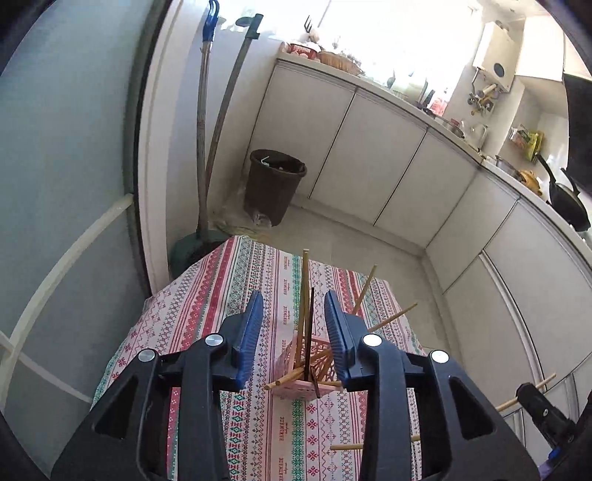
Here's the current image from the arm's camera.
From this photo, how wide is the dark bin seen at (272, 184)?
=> I'd put it at 21.2 cm.
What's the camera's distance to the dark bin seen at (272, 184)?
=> It's 91.2 cm away.
